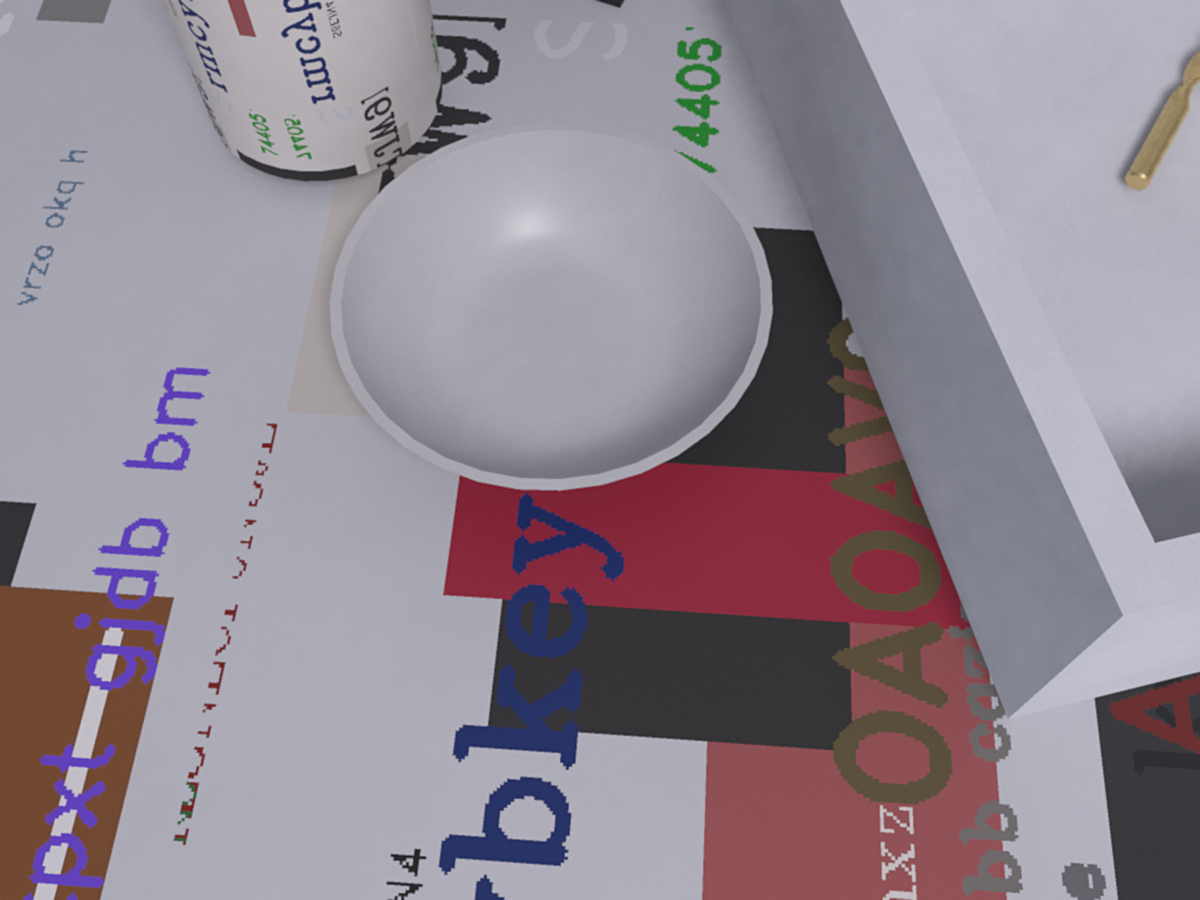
Calculate the distance from the bowl seen at 551,306 to the point at 508,322. Roughly 13 millimeters
How far off is the bowl seen at 551,306 from whoever took this picture? Roughly 351 millimeters
Can you tell me which is farther away, the point at 925,701 or the point at 595,45? The point at 595,45
Quick check: how far is the point at 595,45 from the point at 925,701? Roughly 235 millimeters
Has the point at 1067,725 got more than 200 millimeters of space between it and the camera? Yes
